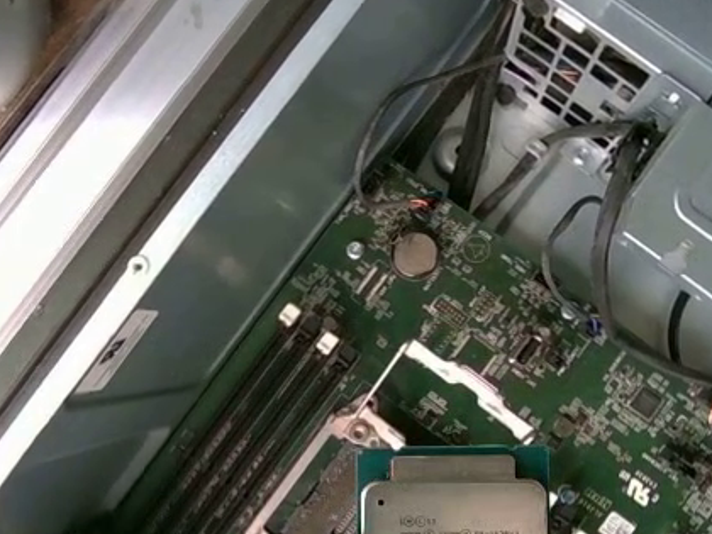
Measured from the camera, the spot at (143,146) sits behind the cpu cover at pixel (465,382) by 4.9 cm.
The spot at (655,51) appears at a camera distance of 22.4 cm.
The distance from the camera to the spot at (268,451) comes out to 29.9 cm.
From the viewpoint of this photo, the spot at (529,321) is 29.6 cm away.
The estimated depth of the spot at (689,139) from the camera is 21.7 cm.
